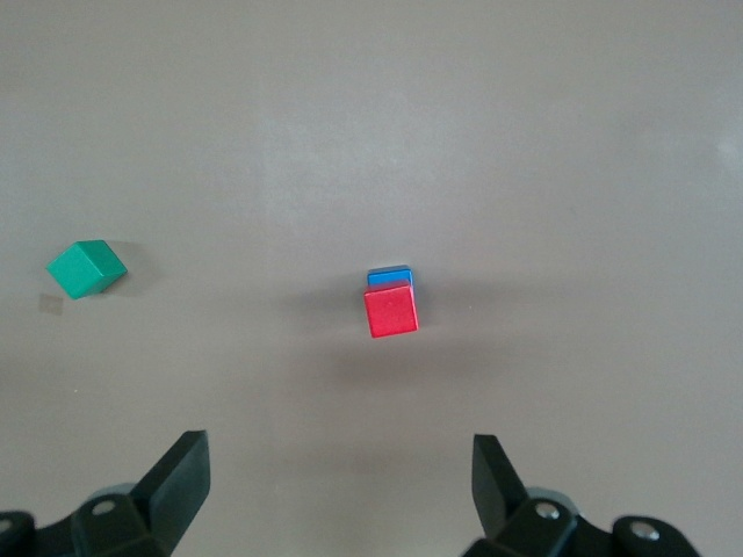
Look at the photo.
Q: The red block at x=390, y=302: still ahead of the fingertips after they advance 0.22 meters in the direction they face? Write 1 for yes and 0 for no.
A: 1
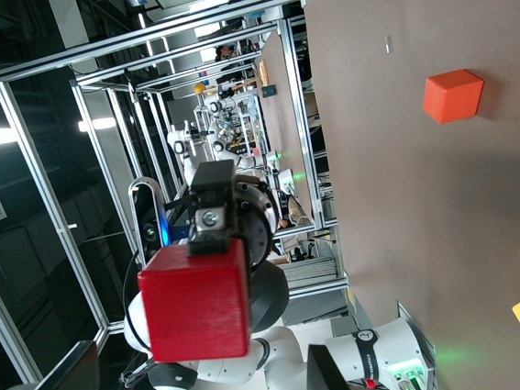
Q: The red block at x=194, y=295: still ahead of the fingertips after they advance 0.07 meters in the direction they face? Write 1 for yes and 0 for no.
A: 0
